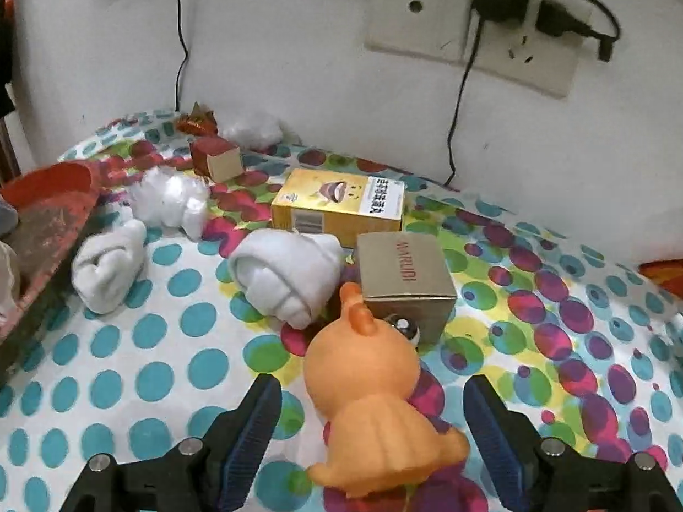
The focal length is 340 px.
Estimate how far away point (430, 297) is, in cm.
14.7
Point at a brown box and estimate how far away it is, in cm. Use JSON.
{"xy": [402, 268], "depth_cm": 15.6}
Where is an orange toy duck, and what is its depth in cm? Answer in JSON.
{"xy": [359, 365], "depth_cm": 11.5}
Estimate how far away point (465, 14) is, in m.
0.182
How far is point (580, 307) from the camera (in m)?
0.208
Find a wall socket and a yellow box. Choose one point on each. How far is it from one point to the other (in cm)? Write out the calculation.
Wall socket: pixel (424, 17), depth: about 19.7 cm
Yellow box: pixel (344, 206), depth: about 21.1 cm
Gap in the image plane: about 16.6 cm
Depth gap = 21.1 - 19.7 = 1.4 cm
Total distance = sqrt(gap in the image plane^2 + depth gap^2) = sqrt(16.6^2 + 1.4^2) = 16.7 cm
